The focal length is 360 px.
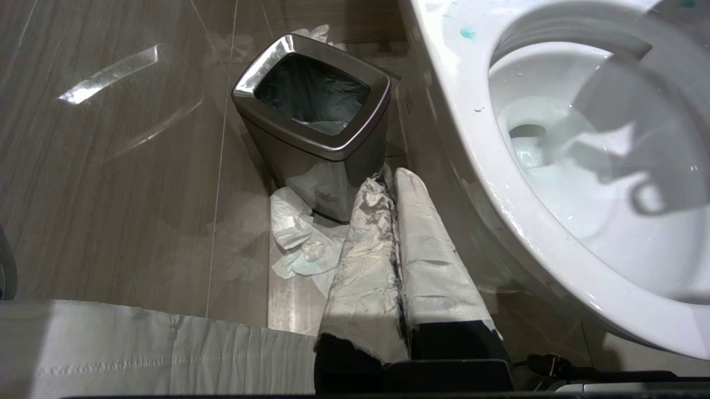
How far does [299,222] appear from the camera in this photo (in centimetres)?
76.7

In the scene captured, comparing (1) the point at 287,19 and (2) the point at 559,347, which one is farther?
(1) the point at 287,19

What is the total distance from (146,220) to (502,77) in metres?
0.486

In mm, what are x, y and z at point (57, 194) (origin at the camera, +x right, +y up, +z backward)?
(-209, 6, -252)

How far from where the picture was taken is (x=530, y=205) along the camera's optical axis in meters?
0.351

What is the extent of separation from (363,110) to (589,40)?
336 millimetres

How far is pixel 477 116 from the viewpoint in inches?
15.59

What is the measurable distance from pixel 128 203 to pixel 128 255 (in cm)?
4.7

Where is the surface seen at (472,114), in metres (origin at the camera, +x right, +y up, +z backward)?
(0.128, 0.098, -0.397)

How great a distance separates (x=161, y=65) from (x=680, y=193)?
64.1 cm

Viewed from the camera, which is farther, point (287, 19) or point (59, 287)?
point (287, 19)

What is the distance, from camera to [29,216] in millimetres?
231

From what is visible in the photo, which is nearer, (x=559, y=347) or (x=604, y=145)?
(x=604, y=145)

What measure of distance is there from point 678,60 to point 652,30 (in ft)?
0.167

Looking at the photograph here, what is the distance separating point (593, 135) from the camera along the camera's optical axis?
0.552m

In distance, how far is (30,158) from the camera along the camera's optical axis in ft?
0.771

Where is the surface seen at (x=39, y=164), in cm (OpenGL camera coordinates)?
(-21.1, 2.6, -24.0)

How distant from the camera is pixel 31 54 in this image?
9.47 inches

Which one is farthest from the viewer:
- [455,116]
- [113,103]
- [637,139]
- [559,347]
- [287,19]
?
[287,19]

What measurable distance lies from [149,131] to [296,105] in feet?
1.179

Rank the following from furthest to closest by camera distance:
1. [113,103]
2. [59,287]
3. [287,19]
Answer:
[287,19], [113,103], [59,287]

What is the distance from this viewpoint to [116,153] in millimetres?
315

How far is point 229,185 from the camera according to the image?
1.894 ft
